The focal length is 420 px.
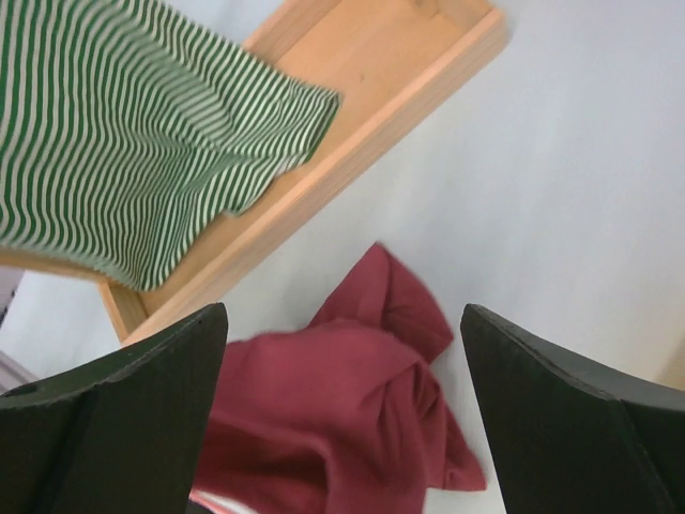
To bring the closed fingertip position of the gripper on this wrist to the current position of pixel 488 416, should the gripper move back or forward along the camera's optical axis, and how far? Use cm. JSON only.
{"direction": "back", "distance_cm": 2.2}

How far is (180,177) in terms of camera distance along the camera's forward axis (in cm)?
55.4

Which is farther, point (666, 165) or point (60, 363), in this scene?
point (60, 363)

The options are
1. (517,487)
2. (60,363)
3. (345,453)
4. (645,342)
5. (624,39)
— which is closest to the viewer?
(517,487)

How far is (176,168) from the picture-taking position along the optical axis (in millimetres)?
540

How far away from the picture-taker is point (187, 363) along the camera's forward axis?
0.11 meters

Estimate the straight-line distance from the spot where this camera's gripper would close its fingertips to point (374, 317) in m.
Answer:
0.29

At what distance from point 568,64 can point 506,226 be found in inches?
7.25

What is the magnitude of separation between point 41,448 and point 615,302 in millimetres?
426

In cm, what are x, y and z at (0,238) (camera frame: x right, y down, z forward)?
(-28.8, -1.8, 34.4)

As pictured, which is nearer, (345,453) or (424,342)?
(345,453)

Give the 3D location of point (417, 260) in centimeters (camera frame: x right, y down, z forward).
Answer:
(7.6, 0.1, 45.0)

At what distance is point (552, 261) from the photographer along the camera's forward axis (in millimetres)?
401

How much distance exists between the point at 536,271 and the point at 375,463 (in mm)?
235

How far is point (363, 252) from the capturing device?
476mm

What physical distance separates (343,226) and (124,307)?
302 millimetres

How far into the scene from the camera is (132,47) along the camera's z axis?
0.44m

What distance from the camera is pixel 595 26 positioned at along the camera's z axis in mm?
430

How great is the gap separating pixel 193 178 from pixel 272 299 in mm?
203

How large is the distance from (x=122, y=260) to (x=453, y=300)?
0.37m

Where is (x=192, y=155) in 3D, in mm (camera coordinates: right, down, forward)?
(-207, -138, 556)

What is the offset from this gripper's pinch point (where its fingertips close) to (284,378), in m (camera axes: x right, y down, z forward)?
(-0.050, 0.080, 0.193)

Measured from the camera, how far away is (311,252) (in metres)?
0.50

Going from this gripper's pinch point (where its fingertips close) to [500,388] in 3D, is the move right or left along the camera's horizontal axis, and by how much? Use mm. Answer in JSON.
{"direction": "right", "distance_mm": 43}

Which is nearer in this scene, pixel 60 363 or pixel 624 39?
pixel 624 39

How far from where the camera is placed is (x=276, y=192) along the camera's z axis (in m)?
0.53

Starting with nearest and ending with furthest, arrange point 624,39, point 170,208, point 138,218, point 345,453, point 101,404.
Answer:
point 101,404 < point 345,453 < point 624,39 < point 138,218 < point 170,208
